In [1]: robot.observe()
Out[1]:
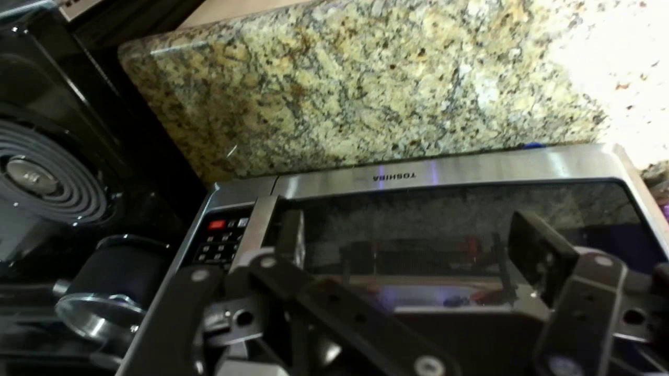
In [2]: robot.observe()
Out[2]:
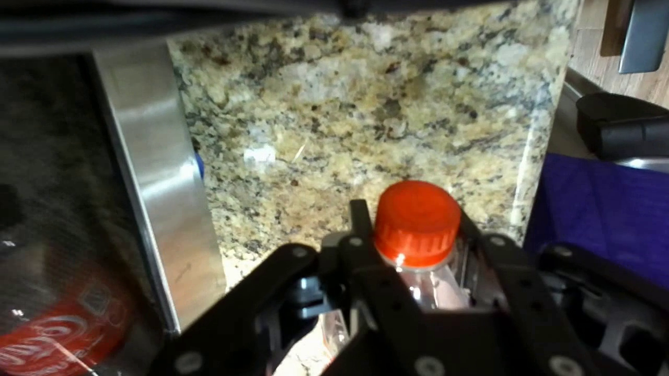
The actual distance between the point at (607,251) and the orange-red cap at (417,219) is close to 27 centimetres.
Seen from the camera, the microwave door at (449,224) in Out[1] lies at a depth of 38 centimetres.
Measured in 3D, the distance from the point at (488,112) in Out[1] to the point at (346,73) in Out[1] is 16 centimetres.
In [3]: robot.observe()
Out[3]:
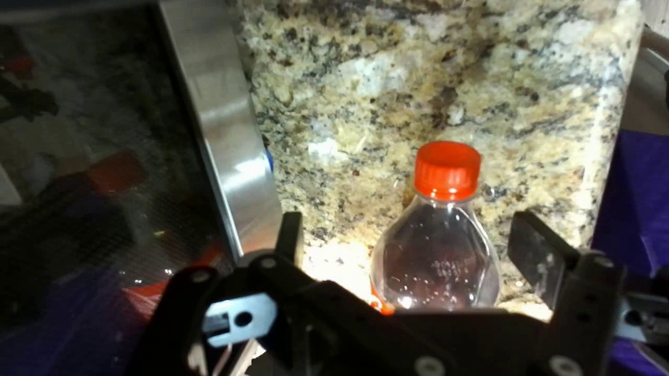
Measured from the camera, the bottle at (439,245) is 19 centimetres away.
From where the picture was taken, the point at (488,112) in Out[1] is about 42 centimetres away.
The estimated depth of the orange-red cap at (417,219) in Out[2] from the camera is 14 centimetres.
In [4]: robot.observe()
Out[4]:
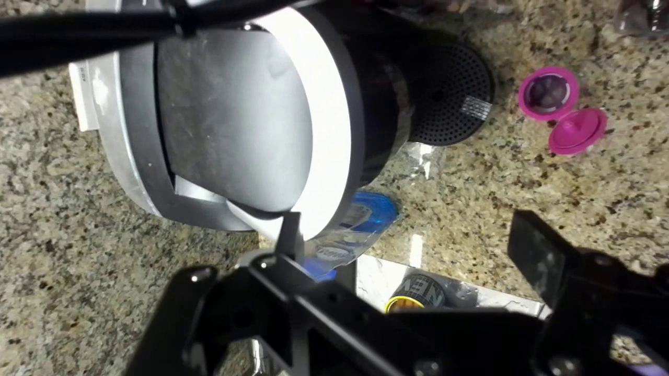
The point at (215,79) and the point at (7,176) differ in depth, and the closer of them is the point at (215,79).
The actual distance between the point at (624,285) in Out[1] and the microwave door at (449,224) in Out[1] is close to 27 centimetres.
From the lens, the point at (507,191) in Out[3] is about 22 centimetres away.
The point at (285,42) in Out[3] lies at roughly 21 centimetres from the camera.
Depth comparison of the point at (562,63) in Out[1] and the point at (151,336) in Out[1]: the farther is the point at (562,63) in Out[1].
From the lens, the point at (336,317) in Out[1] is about 9 centimetres away.
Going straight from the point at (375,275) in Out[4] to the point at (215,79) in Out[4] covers 62 centimetres.
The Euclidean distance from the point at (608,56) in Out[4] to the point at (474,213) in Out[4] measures 22 centimetres.
